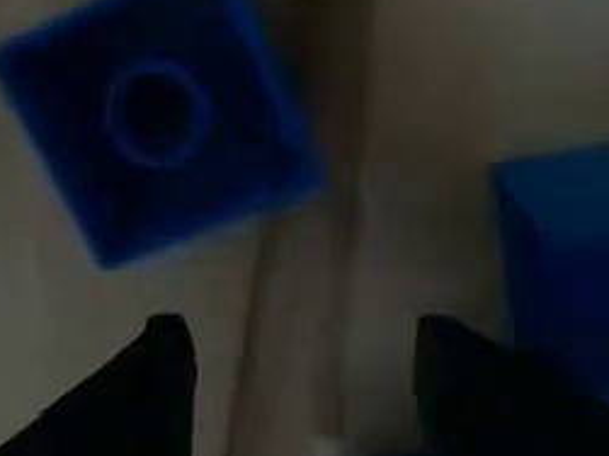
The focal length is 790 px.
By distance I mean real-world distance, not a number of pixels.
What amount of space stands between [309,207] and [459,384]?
4.1 centimetres

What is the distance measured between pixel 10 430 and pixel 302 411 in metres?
0.055

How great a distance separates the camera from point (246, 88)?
0.109 m

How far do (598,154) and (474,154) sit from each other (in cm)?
1.7

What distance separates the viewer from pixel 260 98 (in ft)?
0.358

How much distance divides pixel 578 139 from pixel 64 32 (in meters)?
0.075

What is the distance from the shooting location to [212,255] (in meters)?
0.128

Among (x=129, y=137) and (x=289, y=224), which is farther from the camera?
(x=289, y=224)

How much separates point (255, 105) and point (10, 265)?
0.176ft

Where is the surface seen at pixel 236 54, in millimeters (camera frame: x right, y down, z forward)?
(-10, -24, 108)

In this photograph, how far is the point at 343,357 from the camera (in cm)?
13.3

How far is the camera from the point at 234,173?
10.5 centimetres

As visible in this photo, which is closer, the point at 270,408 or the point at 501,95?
the point at 501,95

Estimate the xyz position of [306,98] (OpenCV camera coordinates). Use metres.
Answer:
(0.000, -0.019, 0.118)

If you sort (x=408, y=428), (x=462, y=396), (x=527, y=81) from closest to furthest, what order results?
(x=462, y=396), (x=527, y=81), (x=408, y=428)

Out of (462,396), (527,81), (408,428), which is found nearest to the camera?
(462,396)

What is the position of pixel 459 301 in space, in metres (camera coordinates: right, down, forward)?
(0.025, 0.012, 0.128)

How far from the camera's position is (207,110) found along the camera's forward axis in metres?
0.103

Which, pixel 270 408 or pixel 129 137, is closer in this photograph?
pixel 129 137

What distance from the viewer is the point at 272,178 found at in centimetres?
10.3

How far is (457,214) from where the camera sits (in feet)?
0.403

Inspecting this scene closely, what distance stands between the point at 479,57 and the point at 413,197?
2.3 cm

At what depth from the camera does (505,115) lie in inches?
4.60
